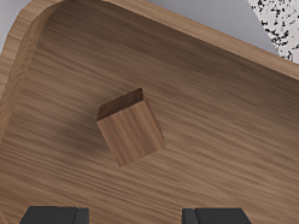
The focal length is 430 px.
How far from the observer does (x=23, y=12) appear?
15.5 cm

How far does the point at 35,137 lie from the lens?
0.699ft

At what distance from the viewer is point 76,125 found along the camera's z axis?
8.36 inches

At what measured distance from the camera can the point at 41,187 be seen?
8.68 inches

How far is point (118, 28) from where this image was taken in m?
0.200

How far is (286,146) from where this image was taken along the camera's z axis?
0.222 m

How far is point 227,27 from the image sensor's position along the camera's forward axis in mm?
206

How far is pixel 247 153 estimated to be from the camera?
8.74 inches
